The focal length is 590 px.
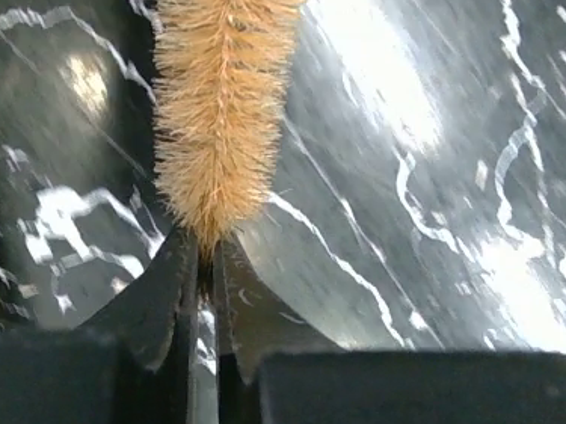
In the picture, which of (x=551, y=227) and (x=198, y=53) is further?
(x=551, y=227)

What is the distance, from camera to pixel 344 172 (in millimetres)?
159

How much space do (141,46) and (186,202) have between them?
1.57 inches

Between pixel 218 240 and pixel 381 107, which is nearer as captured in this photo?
pixel 218 240

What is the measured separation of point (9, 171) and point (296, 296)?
8.7 centimetres

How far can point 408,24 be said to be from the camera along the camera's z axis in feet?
0.460

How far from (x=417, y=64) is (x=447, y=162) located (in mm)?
30

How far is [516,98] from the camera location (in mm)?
155

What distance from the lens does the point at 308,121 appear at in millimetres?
149

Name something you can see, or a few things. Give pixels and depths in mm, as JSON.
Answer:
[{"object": "bristle brush", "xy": [234, 55], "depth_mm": 104}]

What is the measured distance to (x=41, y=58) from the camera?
13.0 cm

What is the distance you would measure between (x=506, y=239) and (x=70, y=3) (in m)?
0.135

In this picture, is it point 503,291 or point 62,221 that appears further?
point 503,291

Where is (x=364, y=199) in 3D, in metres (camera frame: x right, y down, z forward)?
(0.022, -0.004, 0.164)

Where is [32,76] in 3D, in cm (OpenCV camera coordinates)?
(-5.9, -3.2, 13.2)

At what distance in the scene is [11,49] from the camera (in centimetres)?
12.8

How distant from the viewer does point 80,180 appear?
0.485 ft

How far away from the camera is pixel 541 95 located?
0.155 meters
